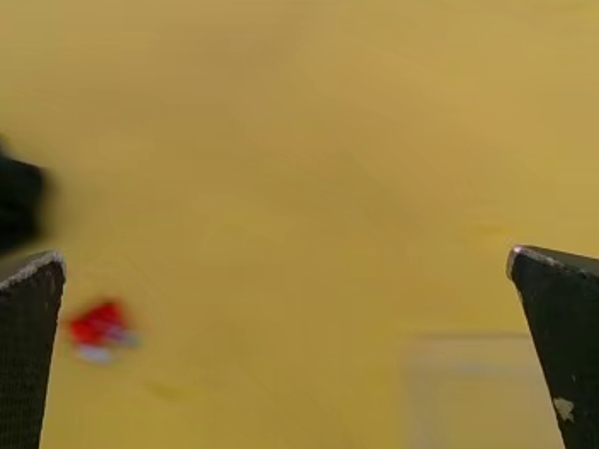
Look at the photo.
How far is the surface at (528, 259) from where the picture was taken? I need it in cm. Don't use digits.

Ten centimetres

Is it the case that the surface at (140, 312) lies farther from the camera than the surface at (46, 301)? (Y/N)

Y

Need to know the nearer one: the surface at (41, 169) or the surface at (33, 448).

The surface at (33, 448)

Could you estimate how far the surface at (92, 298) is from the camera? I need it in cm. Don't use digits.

Twenty-two centimetres

